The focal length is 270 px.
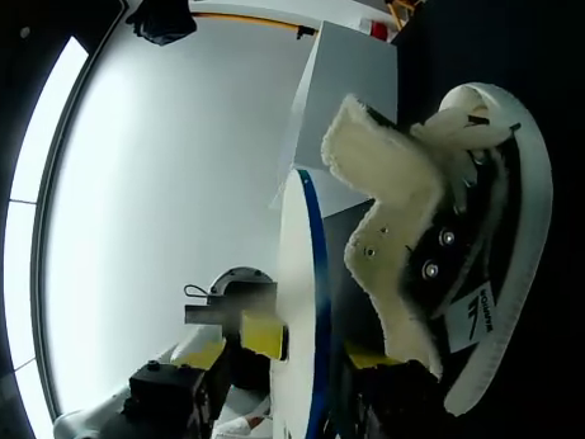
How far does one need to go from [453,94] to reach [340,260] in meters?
0.390

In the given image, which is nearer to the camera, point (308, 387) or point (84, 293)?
point (308, 387)

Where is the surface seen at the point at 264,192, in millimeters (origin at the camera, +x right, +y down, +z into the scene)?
(-167, -166, 1601)

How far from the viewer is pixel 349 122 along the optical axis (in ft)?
0.524

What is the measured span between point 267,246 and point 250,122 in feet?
2.581

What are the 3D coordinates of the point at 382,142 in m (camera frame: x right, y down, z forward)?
(0.058, -0.050, 0.161)

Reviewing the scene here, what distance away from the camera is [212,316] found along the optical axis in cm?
22.4

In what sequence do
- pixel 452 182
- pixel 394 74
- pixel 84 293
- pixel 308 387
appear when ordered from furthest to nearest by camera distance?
pixel 84 293 > pixel 394 74 > pixel 452 182 > pixel 308 387

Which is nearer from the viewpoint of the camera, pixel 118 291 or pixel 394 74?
pixel 394 74

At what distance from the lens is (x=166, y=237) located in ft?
4.922

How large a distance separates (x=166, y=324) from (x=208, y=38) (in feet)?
6.534

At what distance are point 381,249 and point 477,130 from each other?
0.337 ft

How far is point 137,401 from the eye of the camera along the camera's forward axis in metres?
0.057

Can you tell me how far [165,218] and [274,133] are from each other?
2.797 feet

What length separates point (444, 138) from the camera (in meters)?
0.127

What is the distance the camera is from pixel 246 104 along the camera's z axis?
1593 mm

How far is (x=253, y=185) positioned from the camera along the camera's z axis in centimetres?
159.2

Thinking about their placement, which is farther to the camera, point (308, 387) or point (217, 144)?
point (217, 144)

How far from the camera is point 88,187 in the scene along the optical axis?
1.438 meters

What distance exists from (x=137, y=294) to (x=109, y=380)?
0.778 m

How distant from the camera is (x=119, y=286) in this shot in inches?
56.28

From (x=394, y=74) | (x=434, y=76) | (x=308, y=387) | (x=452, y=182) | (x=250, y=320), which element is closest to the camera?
(x=308, y=387)

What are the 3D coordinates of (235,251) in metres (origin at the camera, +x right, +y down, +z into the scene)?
(-0.340, 0.190, 1.558)
